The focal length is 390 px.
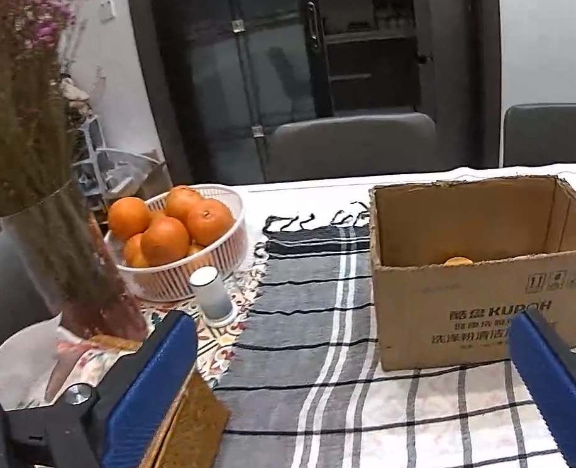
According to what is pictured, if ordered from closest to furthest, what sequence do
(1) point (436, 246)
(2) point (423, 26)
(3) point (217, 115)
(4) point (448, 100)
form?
(1) point (436, 246) < (2) point (423, 26) < (4) point (448, 100) < (3) point (217, 115)

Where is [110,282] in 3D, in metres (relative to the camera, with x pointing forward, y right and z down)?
(0.460, -0.230, 0.065)

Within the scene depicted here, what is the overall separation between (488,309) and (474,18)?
1492mm

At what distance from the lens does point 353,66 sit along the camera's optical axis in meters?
3.20

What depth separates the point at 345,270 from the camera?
1.797 feet

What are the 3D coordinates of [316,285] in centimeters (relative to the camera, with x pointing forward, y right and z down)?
(53.6, 3.9, 7.1)

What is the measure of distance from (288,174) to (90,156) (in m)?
1.28

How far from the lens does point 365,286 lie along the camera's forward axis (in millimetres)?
511

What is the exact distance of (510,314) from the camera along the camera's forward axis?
1.026 ft

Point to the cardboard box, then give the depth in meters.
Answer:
(489, 273), 0.290 meters

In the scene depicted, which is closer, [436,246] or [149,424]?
[149,424]

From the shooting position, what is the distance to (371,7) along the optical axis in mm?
2922

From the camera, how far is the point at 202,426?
328 mm

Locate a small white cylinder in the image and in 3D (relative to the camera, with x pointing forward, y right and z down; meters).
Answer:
(210, 292), at (0.479, -0.099, 0.074)

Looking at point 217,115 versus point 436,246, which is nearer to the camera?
point 436,246

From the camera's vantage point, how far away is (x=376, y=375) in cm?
38.9

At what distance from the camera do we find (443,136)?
1.71m

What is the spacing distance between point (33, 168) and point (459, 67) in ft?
5.58

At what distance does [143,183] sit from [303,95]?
0.83 meters

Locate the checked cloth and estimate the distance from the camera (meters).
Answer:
[357,406], 0.363 meters
